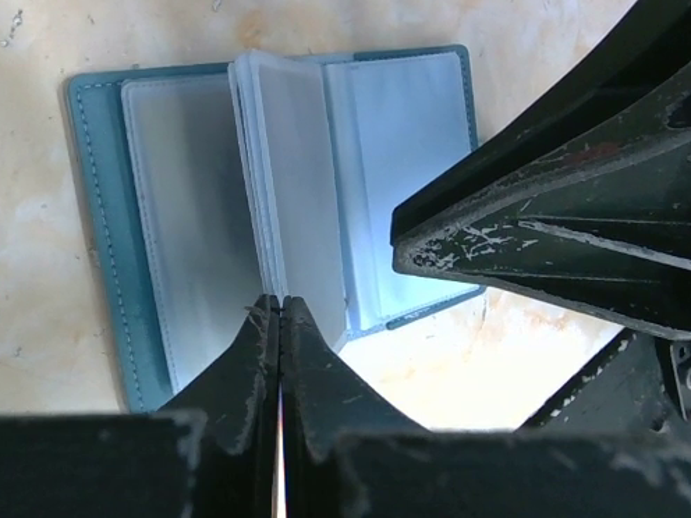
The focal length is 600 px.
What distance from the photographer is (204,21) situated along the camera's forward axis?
181 mm

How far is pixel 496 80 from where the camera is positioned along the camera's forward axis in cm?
26.4

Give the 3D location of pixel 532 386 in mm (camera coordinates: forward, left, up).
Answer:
(303, -89, -61)

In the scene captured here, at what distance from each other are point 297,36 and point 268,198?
0.08 metres

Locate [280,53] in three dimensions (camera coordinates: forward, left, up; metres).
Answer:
(0.198, 0.022, 0.069)

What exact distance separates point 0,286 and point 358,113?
0.13m

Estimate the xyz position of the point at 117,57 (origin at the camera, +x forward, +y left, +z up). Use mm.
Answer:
(166, 66, 58)

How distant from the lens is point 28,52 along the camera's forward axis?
5.94 inches

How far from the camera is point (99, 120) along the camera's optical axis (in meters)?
0.16

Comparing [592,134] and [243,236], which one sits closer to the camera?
[592,134]

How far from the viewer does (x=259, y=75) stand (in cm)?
14.1

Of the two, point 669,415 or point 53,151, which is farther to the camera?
point 669,415

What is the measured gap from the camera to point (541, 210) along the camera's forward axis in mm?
154

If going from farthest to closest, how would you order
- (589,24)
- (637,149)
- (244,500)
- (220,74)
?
(589,24) → (220,74) → (637,149) → (244,500)

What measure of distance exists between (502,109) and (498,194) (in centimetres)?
13.1

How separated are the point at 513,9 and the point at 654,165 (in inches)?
5.92

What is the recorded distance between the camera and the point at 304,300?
148 mm

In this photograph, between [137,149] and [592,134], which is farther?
[137,149]

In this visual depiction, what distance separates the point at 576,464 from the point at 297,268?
12.7 cm

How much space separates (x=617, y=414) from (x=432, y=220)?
241 mm

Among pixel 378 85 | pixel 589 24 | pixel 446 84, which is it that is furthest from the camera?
pixel 589 24

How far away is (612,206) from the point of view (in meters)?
0.15

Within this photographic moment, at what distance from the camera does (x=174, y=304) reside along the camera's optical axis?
7.28 inches
